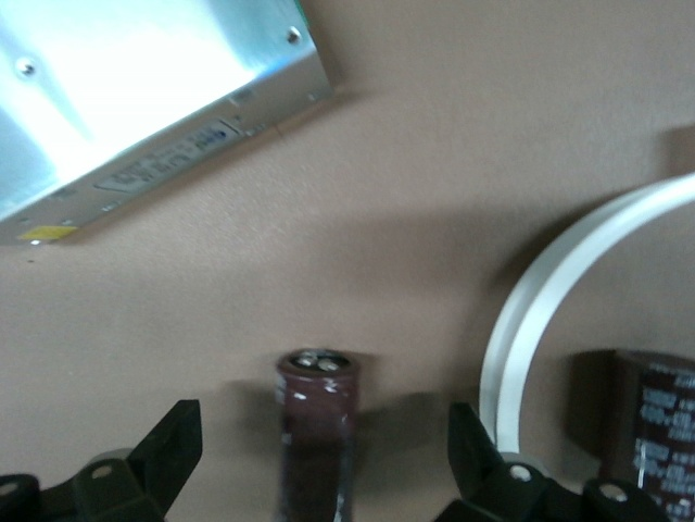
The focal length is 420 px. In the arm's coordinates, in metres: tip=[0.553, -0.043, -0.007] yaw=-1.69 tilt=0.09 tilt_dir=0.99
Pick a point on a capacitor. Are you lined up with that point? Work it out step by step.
Capacitor: at (316, 430)
Where the gripper would land: (324, 425)
Gap right in the picture ~ 0.002 m
Gap up in the picture ~ 0.009 m
Picture right, in the arm's axes = (cos(yaw), sin(yaw)) = (cos(-1.69), sin(-1.69)) = (-0.119, -0.993)
Picture up, in the arm's axes = (-sin(yaw), cos(yaw)) = (0.993, -0.119)
Move = gap right * picture right + gap up * picture up = 0.002 * (-0.119, -0.993) + 0.009 * (0.993, -0.119) = (0.009, -0.003) m
Target = tip + move = (0.553, -0.043) + (0.009, -0.003) = (0.562, -0.046) m
Distance to move = sqrt(0.009**2 + (-0.003)**2) = 0.009 m
Lined up (within 0.02 m)? 0.009 < 0.02, so yes
